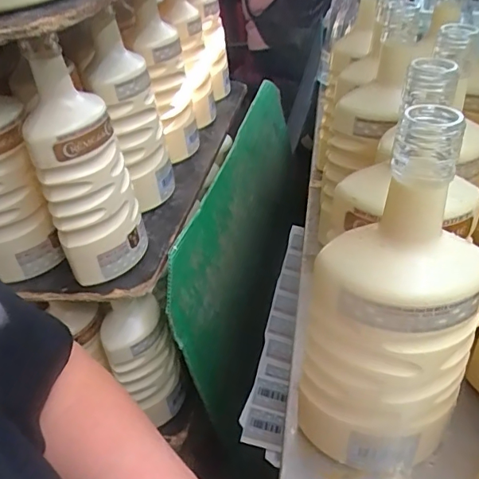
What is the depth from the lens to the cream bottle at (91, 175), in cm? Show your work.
Opposite edges: (35, 38), (116, 278)
Physical span across the view ≈ 24.1 cm
Apparent span = √((116 − 35)² + (278 − 38)²) = 253 px
Focal length ≈ 490 px
Distance = focal length × physical span ÷ apparent span = 490 × 24.1 ÷ 253 = 46.7 cm
